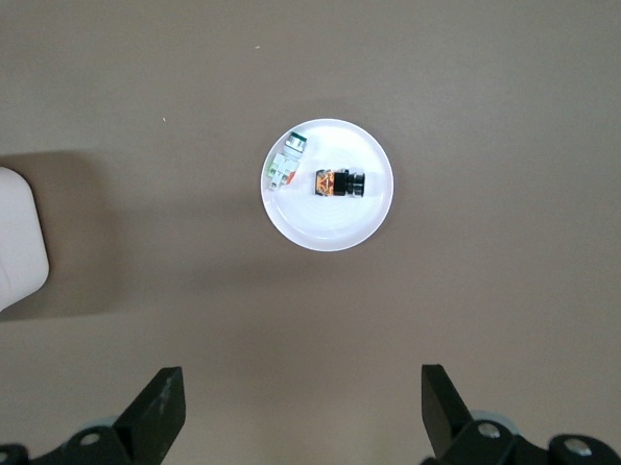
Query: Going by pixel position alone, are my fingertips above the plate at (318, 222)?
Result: No.
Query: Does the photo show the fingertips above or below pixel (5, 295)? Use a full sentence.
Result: In the photo, the fingertips are below pixel (5, 295).
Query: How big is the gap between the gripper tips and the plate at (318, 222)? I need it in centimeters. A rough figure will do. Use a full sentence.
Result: The separation between the fingertips and the plate at (318, 222) measures 43 centimeters.
